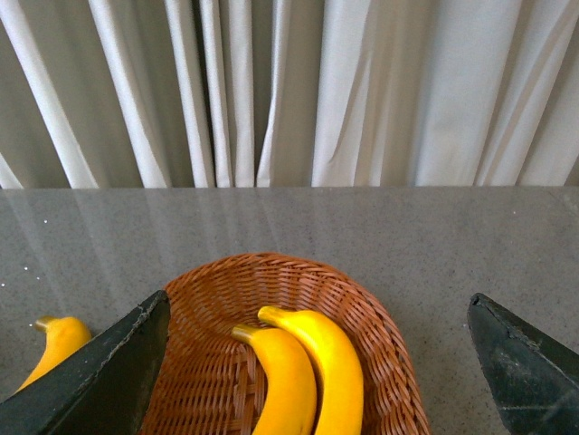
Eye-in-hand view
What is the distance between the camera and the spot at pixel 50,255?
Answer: 19.3 inches
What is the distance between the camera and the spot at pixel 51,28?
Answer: 20.2 inches
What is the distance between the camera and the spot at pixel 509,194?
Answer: 23.6 inches
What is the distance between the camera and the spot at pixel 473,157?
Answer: 22.7 inches
